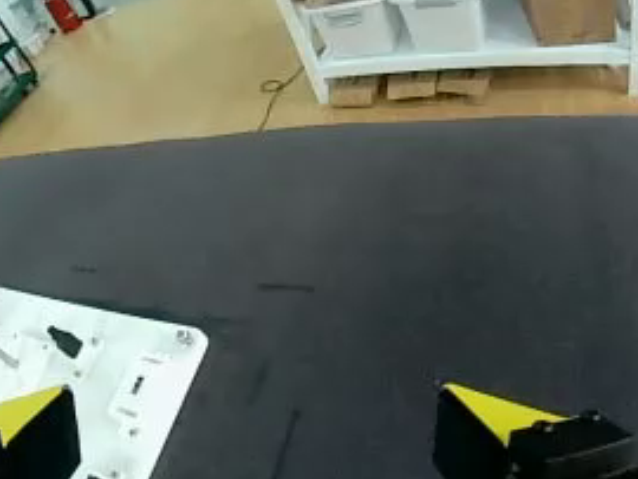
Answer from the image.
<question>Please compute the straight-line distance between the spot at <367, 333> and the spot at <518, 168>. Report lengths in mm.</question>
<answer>approx 174 mm</answer>
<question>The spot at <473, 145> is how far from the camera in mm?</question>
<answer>Roughly 395 mm from the viewpoint.</answer>
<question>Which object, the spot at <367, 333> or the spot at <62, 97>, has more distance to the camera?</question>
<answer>The spot at <62, 97> is the more distant one.</answer>
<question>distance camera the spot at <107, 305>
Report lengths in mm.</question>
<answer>I'd say 408 mm.</answer>
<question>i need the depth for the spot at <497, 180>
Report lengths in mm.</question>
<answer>I'd estimate 364 mm.</answer>
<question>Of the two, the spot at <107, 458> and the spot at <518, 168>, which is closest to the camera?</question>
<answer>The spot at <107, 458>, I think.</answer>
